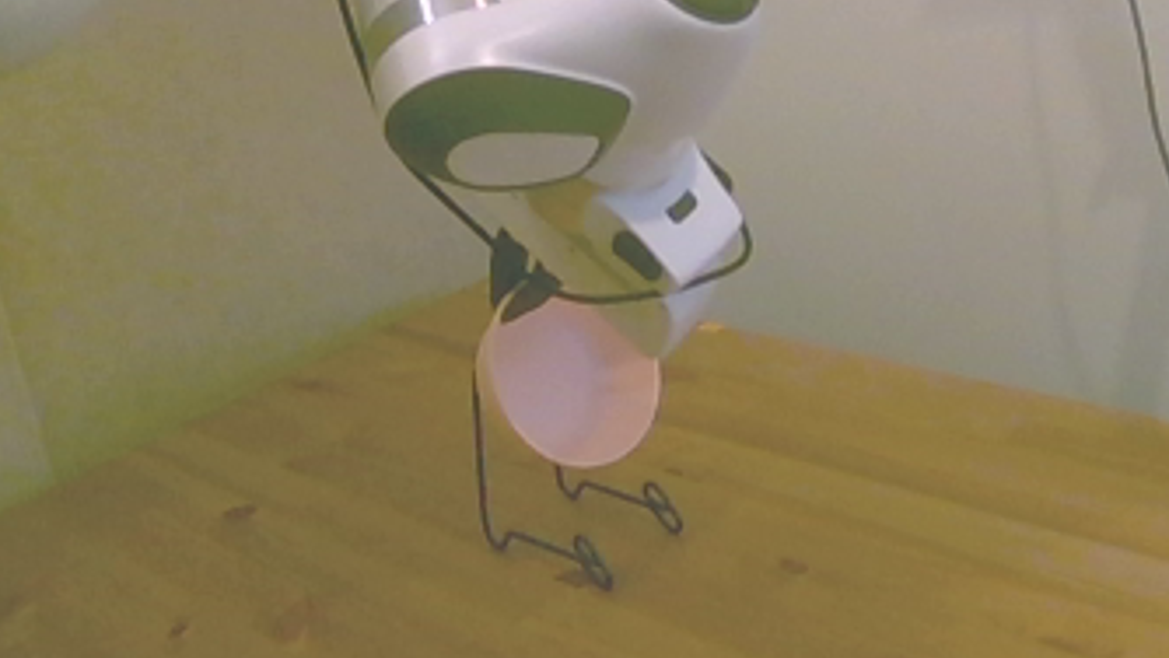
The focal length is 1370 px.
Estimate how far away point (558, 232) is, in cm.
77.0
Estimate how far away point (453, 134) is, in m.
0.592
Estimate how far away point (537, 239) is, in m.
0.786
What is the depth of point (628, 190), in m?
0.696
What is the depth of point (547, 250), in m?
0.785
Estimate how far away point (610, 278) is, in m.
0.762
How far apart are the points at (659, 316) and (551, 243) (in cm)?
8.0
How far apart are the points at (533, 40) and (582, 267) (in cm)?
21.4
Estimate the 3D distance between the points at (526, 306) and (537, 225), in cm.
8.6
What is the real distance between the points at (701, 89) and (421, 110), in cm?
13.0
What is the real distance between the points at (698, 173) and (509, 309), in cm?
19.3
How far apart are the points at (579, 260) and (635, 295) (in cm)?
4.0
